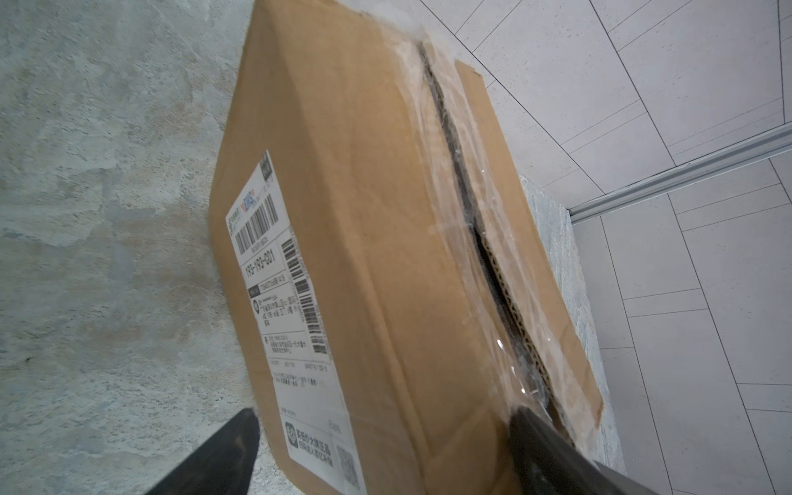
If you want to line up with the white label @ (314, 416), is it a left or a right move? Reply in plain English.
Hmm, left.
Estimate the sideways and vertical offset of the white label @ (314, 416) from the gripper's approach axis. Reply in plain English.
In the tool frame, pointing the fingers straight at the white label @ (314, 416) calls for a shift of 28 millimeters left and 20 millimeters down.
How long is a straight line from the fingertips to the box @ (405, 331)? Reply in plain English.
My estimate: 36 millimeters.
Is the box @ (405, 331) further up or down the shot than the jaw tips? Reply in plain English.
The box @ (405, 331) is further up in the shot.
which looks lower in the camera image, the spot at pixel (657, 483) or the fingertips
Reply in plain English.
The spot at pixel (657, 483) is lower in the camera image.
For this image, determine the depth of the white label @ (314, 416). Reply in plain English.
The camera is 119 millimeters from the white label @ (314, 416).
